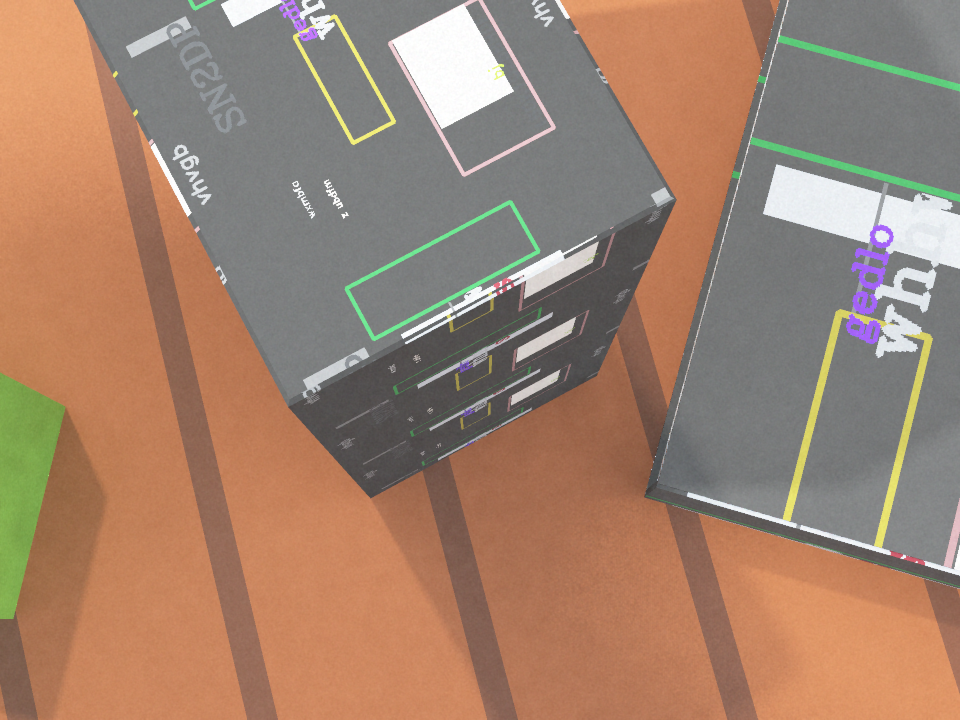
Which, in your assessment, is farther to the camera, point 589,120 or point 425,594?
point 425,594

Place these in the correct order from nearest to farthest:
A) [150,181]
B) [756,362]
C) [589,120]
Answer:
[589,120]
[756,362]
[150,181]

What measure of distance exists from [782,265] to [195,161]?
7.10 inches

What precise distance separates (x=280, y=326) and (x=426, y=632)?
0.567 feet

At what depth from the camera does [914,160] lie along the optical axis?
0.37 meters

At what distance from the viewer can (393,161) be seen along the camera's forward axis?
0.749ft

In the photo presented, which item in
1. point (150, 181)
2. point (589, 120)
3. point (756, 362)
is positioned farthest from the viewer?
point (150, 181)

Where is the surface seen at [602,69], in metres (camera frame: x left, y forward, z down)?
(-0.033, 0.405, -0.078)

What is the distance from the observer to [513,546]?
38.3 cm

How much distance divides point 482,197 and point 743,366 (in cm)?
15.0

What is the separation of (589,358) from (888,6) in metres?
0.12

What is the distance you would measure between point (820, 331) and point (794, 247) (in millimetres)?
22

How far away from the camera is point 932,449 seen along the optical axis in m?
0.36

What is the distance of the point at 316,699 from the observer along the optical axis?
1.235ft

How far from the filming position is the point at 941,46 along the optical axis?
14.78 inches

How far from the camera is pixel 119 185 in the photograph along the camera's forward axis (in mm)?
400

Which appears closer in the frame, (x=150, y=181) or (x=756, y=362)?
(x=756, y=362)

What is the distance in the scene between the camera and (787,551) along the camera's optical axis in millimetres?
383

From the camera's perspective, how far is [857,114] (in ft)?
1.22

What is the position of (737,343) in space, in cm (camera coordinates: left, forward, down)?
(-6.2, 36.2, -0.4)

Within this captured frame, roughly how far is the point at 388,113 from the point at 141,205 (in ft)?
0.61

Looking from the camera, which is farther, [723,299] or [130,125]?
[130,125]

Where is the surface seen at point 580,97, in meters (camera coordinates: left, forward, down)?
(-0.015, 0.230, -0.040)
